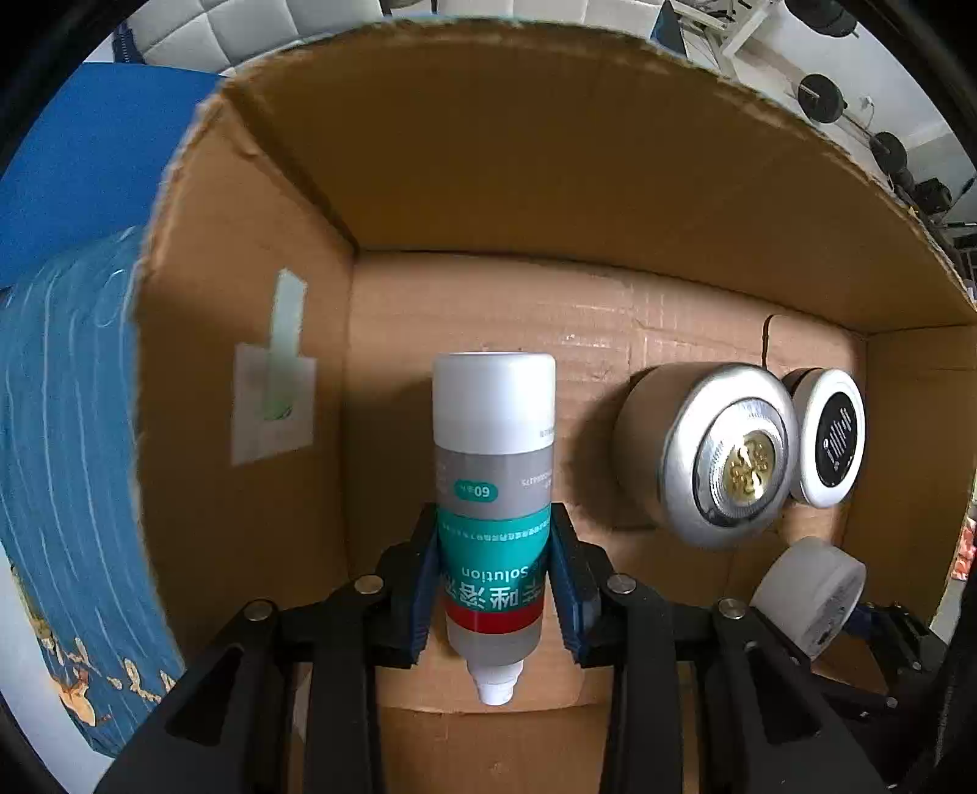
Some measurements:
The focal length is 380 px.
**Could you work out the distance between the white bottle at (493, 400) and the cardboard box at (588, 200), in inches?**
2.7in.

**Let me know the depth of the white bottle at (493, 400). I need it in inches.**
3.2in.

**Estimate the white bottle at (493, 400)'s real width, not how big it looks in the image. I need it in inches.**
1.1in.

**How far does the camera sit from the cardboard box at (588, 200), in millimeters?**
96mm.

